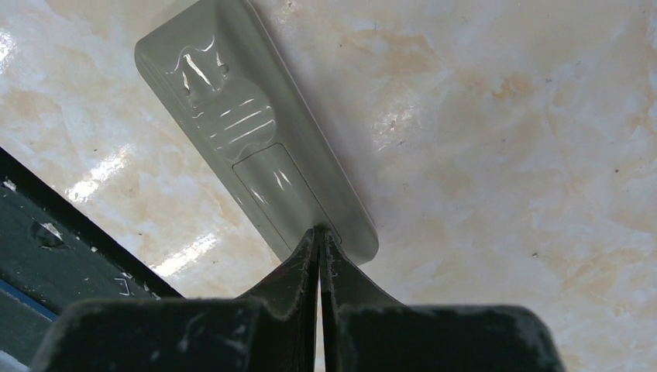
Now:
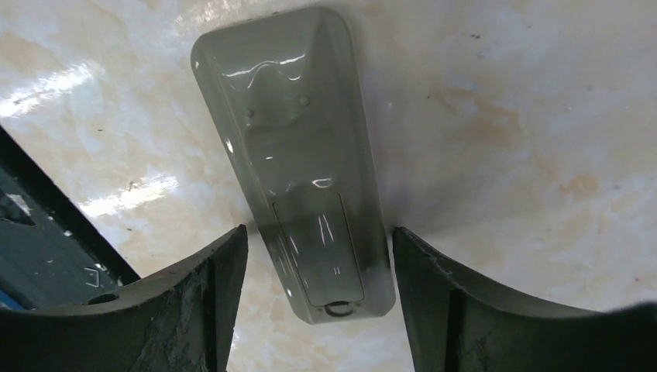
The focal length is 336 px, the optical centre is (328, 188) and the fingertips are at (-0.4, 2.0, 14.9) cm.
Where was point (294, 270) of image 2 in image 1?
[270, 226]
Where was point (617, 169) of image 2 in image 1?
[540, 63]
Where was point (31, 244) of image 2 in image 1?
[69, 266]
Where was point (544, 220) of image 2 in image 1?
[493, 132]
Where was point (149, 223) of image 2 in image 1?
[154, 224]
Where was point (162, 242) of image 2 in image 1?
[169, 240]
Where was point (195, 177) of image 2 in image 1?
[178, 172]
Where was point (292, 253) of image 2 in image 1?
[261, 206]
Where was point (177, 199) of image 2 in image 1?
[169, 196]
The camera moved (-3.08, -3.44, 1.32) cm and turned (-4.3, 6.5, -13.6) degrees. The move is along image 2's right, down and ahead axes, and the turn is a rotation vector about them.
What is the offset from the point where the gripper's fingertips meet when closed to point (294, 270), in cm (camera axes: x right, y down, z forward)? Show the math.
Match in image 1: (270, 226)
Lens distortion: small
With the camera's turn undone = (270, 226) rotated by (4.3, -6.5, 13.6) degrees = (226, 182)
Parallax in y = 182 - 270 = -88 px
Pixels from centre = 182 - 188 = -6 px
Depth = (focal length * move down - pixels from centre * move ahead) / parallax = (336 * (-3.44) - (-6) * 1.32) / (-88) = (-1155.84 - (-7.92)) / (-88) = -1147.92 / (-88) = 13.0 cm
Right of the camera = (x - centre x) * depth / focal length = (294 - 328) * 13.0 / 336 = -1.3 cm
Down from the camera = (y - centre y) * depth / focal length = (270 - 188) * 13.0 / 336 = 3.2 cm
Offset = (right, down, depth) - fingertips = (-1.3, 3.2, 13.0) - (-0.4, 2.0, 14.9) = (-0.9, 1.2, -1.9) cm
Would the fingertips close on that exact spot? yes
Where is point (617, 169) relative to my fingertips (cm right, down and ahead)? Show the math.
Match in image 1: (540, 63)
Lens distortion: small
With the camera's turn undone = (540, 63) rotated by (4.3, -6.5, 13.6) degrees = (519, 91)
Parallax in x = 519 - 617 = -98 px
Pixels from centre = 519 - 328 = 191 px
Depth = (focal length * move right - pixels from centre * move ahead) / parallax = (336 * (-3.08) - 191 * 1.32) / (-98) = (-1034.88 - 252.12) / (-98) = -1287 / (-98) = 13.1 cm
Right of the camera = (x - centre x) * depth / focal length = (617 - 328) * 13.1 / 336 = 11.3 cm
Down from the camera = (y - centre y) * depth / focal length = (169 - 188) * 13.1 / 336 = -0.7 cm
Offset = (right, down, depth) - fingertips = (11.3, -0.7, 13.1) - (-0.4, 2.0, 14.9) = (11.7, -2.7, -1.8) cm
Would the fingertips close on that exact spot? no
